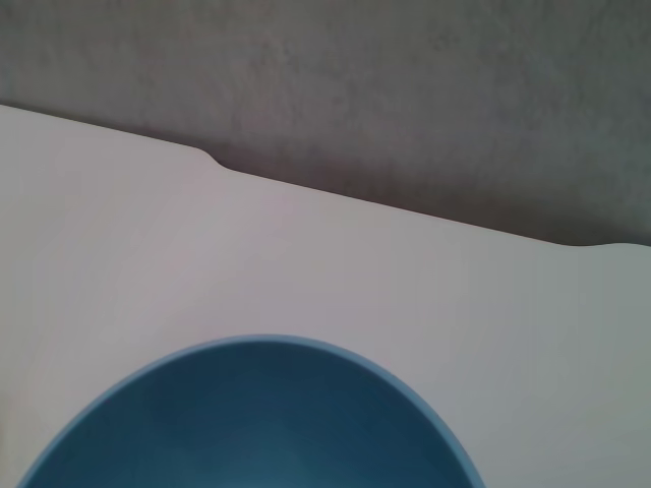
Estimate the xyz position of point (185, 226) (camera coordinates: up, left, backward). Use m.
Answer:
(0.016, 0.125, -0.524)

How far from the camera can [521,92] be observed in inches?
18.24

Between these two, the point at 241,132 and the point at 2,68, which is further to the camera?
the point at 2,68

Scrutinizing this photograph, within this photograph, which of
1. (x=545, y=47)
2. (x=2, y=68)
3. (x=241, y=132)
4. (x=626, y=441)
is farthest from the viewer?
(x=2, y=68)

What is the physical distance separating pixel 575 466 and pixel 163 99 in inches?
19.71

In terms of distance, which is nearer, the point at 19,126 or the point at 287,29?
the point at 287,29

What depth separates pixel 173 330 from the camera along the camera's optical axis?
0.420 meters

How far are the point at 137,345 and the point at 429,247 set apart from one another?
0.233 meters

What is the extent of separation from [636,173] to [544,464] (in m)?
0.246

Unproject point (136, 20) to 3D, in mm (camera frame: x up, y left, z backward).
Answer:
(213, 185, -588)

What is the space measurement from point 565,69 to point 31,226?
1.451 ft

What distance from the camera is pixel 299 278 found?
466 millimetres

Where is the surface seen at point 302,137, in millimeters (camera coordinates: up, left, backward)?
(101, 28, -574)

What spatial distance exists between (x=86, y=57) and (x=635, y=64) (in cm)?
51.8

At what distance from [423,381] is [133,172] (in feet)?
1.203

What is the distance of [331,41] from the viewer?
0.506m

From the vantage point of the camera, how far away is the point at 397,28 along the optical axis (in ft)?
1.560

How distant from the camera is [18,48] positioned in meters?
0.686

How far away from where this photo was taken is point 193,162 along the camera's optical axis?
2.021ft

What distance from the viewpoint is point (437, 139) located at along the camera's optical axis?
0.515 metres

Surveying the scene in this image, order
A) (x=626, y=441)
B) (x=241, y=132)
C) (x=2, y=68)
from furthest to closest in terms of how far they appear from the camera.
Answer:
(x=2, y=68)
(x=241, y=132)
(x=626, y=441)

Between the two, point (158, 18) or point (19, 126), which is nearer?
point (158, 18)

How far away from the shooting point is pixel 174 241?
0.506 m
